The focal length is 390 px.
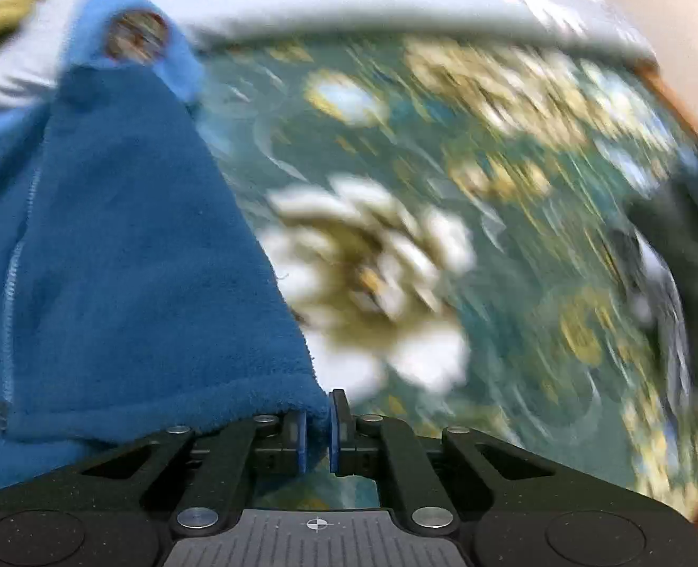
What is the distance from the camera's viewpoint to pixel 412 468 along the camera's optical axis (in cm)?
7.2

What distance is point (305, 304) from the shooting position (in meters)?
0.24

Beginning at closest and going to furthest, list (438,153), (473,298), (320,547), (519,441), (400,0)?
(320,547)
(519,441)
(473,298)
(438,153)
(400,0)

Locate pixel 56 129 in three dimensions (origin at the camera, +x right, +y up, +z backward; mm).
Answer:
(-185, 105, -192)

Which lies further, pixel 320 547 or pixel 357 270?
pixel 357 270

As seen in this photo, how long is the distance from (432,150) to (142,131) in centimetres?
22.7

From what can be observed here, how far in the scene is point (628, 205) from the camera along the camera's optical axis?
281mm

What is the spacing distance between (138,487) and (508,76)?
522 millimetres

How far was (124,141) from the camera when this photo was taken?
0.624 ft

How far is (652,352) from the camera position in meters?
0.26

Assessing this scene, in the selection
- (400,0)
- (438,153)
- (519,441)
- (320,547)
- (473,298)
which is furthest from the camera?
(400,0)

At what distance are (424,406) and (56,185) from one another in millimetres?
249

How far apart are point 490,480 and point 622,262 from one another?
0.32m

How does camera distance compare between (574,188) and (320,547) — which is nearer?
(320,547)

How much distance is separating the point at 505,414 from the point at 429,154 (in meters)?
0.21

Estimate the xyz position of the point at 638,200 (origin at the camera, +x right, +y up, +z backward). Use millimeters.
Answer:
(250, 75, -270)

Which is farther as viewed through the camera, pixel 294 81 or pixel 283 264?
pixel 294 81

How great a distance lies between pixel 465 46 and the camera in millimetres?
437

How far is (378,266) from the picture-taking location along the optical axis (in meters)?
0.26

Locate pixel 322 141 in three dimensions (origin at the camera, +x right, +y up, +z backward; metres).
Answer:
(-0.020, 0.116, -0.310)

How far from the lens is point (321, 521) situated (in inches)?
2.17

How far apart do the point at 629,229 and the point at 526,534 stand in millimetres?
331

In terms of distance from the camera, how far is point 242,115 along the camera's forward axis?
1.045 ft
